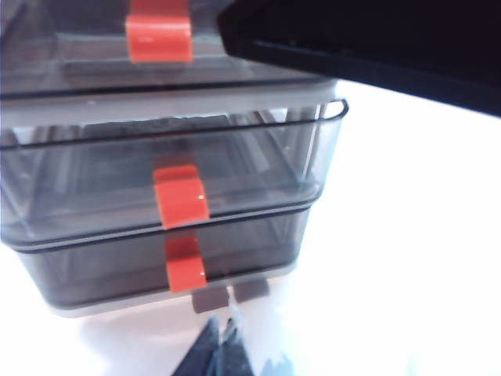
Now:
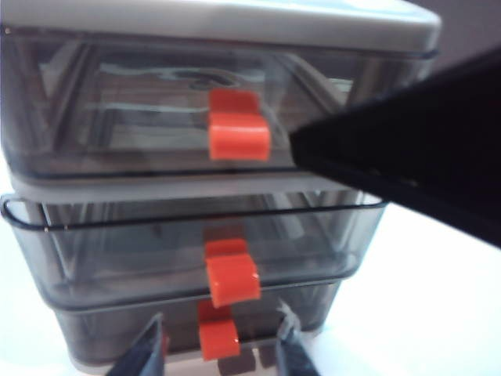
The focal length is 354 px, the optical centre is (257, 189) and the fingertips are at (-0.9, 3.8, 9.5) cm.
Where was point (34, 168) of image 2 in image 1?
out of view
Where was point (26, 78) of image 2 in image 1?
out of view
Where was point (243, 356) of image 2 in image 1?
[216, 292]
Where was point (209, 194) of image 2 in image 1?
[153, 114]
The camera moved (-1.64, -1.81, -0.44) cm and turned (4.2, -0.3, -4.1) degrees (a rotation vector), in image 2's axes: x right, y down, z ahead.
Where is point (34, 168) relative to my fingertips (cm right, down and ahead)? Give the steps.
Match in image 1: out of view, so can't triangulate
Depth by eye: about 9.6 cm
Right of the camera = (x - centre x) * depth / focal length = (34 - 257) * 9.6 / 354 = -6.0 cm
Down from the camera = (y - centre y) * depth / focal length = (168 - 189) * 9.6 / 354 = -0.6 cm
Offset = (right, down, depth) - fingertips = (-6.0, -0.6, 9.6) - (-0.9, 3.8, 9.5) = (-5.1, -4.4, 0.1) cm
Between the fingers? no
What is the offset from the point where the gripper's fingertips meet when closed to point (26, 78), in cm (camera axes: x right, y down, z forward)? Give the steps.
Match in image 1: out of view, so can't triangulate
Depth by eye: about 8.3 cm
Right of the camera = (x - centre x) * depth / focal length = (26 - 257) * 8.3 / 354 = -5.4 cm
Down from the camera = (y - centre y) * depth / focal length = (78 - 189) * 8.3 / 354 = -2.6 cm
Offset = (right, down, depth) - fingertips = (-5.4, -2.6, 8.3) - (-0.9, 3.8, 9.5) = (-4.5, -6.4, -1.2) cm
Between the fingers? no
